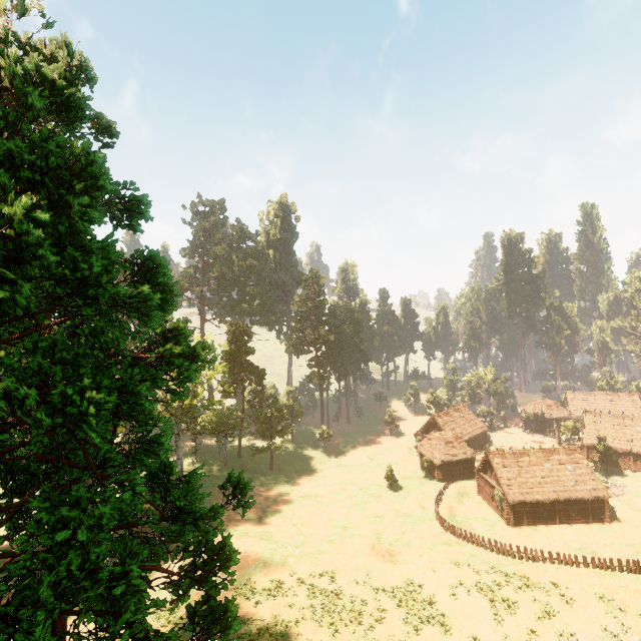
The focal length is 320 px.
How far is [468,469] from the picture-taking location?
51.3 metres

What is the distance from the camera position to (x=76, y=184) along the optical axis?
6977 millimetres

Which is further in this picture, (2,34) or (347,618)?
(347,618)

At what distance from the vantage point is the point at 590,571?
27656 millimetres

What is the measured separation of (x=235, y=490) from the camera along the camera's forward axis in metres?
10.1

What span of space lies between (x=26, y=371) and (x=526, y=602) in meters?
35.6

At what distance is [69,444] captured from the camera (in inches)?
306

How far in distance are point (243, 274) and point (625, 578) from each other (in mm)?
71871

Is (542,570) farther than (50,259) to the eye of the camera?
Yes

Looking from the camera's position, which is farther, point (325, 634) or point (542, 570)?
point (542, 570)

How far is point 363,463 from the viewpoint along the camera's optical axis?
5812cm

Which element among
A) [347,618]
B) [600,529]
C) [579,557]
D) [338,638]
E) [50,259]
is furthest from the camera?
[600,529]

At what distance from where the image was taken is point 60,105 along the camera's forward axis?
7379 mm

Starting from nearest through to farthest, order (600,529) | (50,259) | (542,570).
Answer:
1. (50,259)
2. (542,570)
3. (600,529)

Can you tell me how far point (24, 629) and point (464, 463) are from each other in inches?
2211

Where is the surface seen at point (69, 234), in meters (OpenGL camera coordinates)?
(-5.16, 1.76, -6.59)

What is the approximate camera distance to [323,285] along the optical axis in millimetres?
73188

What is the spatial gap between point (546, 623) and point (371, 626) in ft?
41.8

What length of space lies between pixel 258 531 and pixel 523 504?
32.7 m

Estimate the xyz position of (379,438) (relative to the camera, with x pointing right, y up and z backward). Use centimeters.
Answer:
(1307, -2625, -7150)

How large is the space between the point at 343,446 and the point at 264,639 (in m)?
43.3

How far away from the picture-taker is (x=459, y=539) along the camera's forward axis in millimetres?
34781

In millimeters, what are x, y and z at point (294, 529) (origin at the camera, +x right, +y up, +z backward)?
(-3128, -25574, -39250)
